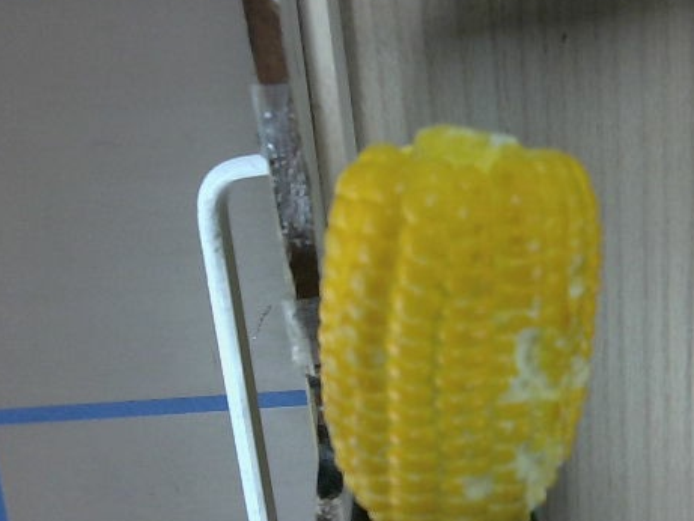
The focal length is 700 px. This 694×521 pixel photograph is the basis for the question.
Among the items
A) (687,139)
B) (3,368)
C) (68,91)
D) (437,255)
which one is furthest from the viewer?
(3,368)

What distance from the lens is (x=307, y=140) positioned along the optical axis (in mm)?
214

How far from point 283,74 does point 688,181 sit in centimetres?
16.6

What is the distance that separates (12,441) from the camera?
16.73 inches

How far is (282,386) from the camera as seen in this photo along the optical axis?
0.41m

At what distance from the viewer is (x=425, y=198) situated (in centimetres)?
11.5

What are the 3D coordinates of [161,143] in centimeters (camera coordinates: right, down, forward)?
(-10.0, -6.3, 38.5)

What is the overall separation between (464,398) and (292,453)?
0.32 meters

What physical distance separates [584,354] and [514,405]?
17mm

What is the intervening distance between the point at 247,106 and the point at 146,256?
102 millimetres

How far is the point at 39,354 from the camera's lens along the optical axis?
41.3cm

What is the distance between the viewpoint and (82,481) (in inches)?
16.87

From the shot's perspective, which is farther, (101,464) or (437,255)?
(101,464)

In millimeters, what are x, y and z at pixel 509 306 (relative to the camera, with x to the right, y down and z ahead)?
(27, 8, 116)

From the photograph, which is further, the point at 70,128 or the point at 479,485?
the point at 70,128

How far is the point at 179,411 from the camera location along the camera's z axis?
41.6 centimetres

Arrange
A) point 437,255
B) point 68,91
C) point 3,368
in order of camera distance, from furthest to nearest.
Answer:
point 3,368 → point 68,91 → point 437,255

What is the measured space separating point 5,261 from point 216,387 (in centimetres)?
13.7

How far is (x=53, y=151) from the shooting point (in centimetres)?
38.8

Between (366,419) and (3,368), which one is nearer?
(366,419)

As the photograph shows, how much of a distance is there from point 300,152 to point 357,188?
8.9 centimetres

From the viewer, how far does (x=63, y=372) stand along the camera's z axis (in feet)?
1.36

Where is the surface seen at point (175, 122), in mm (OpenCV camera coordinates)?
(-92, -74, 382)
